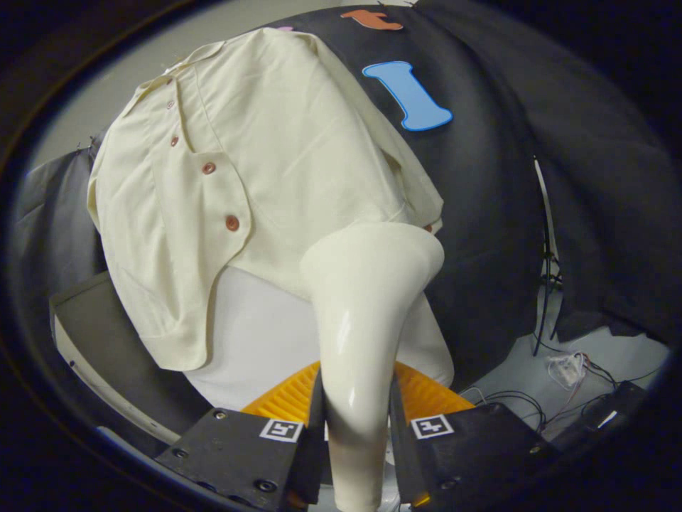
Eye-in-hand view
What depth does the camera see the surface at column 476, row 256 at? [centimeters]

approximately 51.0 cm

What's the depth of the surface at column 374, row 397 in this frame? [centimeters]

approximately 9.0 cm

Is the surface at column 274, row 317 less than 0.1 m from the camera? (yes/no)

no

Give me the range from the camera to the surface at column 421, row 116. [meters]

approximately 0.457 m

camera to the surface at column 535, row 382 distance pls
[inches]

approximately 21.3 in

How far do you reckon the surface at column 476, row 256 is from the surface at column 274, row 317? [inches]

approximately 20.2 in

